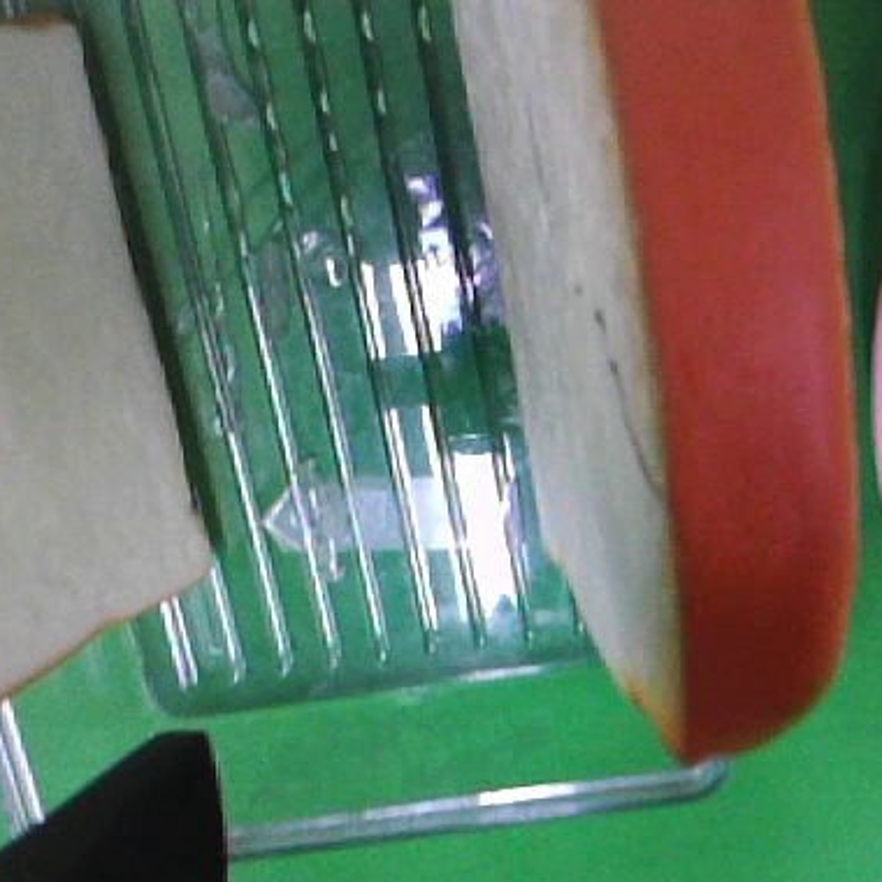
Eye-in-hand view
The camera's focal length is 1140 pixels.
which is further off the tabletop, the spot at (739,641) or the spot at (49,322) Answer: the spot at (739,641)
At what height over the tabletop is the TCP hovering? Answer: roughly 12.7 centimetres
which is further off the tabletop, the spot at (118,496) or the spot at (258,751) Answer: the spot at (118,496)
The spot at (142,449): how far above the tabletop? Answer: roughly 2.3 centimetres
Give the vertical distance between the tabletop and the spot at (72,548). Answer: roughly 5.0 centimetres
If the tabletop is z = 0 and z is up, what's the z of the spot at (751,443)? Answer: roughly 13.5 centimetres
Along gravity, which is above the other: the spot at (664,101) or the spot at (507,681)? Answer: the spot at (664,101)
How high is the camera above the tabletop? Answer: roughly 23.5 centimetres
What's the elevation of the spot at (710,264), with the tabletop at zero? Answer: roughly 13.5 centimetres
